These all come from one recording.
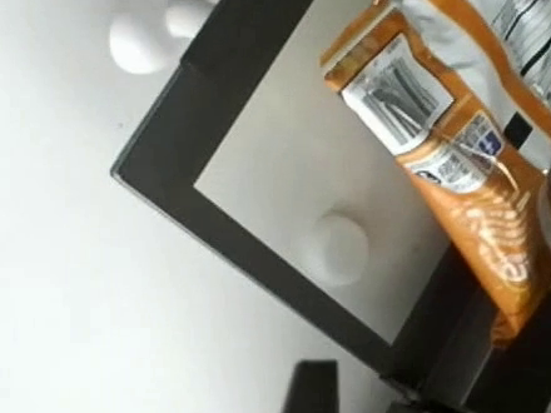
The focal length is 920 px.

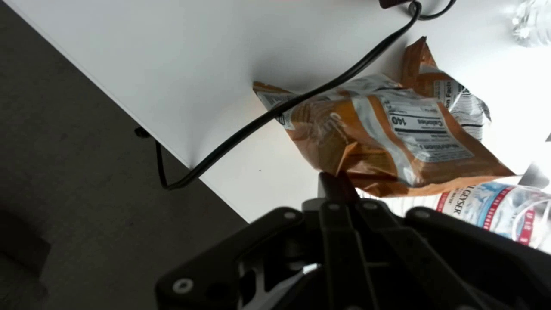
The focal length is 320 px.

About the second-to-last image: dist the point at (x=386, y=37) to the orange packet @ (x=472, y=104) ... 3.9 centimetres
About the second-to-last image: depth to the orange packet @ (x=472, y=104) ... 32.2 centimetres
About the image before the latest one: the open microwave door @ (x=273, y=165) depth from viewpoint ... 31.7 centimetres
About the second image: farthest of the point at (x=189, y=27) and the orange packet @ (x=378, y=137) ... the point at (x=189, y=27)
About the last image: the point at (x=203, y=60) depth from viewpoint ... 23.8 centimetres
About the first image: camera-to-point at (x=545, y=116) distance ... 34.0 centimetres
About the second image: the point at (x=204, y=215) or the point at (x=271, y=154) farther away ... the point at (x=204, y=215)
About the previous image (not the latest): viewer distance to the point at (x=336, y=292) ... 38.2 centimetres
